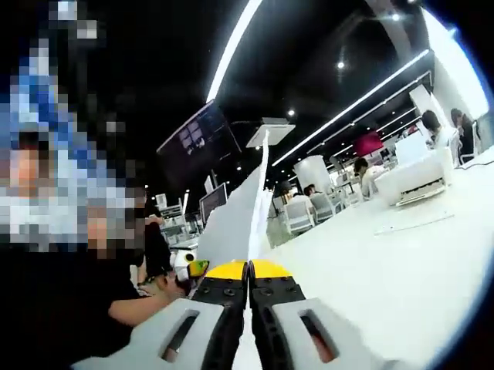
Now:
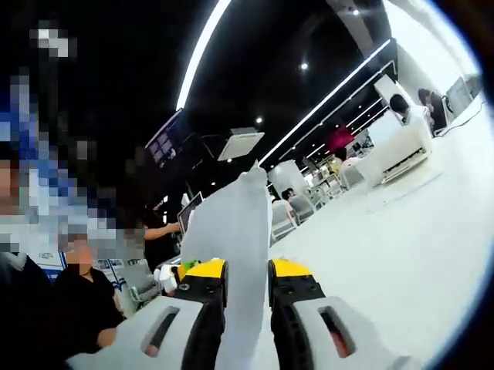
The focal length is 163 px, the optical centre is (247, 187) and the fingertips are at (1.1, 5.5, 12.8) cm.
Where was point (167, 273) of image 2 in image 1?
[181, 260]
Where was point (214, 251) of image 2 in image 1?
[224, 250]
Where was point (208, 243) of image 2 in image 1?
[221, 242]
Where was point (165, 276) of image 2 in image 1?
[180, 263]
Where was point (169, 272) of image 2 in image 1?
[184, 259]
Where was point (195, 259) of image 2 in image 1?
[204, 260]
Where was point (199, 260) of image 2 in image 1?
[208, 260]
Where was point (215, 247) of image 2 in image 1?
[225, 247]
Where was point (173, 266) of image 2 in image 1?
[188, 253]
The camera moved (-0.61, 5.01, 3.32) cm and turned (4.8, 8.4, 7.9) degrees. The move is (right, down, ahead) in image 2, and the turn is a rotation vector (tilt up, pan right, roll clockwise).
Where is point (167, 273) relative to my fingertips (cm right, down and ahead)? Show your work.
In image 1: (181, 260)
Lens distortion: too large to triangulate
Depth by eye ≈ 26.8 cm
Right of the camera ≈ -16.4 cm
Down from the camera ≈ 17.4 cm
Offset = (right, down, depth) - fingertips = (-16.4, 17.4, 26.8) - (1.1, 5.5, 12.8) = (-17.5, 11.9, 14.0) cm
Between the fingers? no
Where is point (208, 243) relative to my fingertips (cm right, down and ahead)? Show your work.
In image 1: (221, 242)
Lens distortion: too large to triangulate
Depth by eye ≈ 21.2 cm
Right of the camera ≈ -5.4 cm
Down from the camera ≈ 7.7 cm
Offset = (right, down, depth) - fingertips = (-5.4, 7.7, 21.2) - (1.1, 5.5, 12.8) = (-6.5, 2.2, 8.4) cm
Between the fingers? no
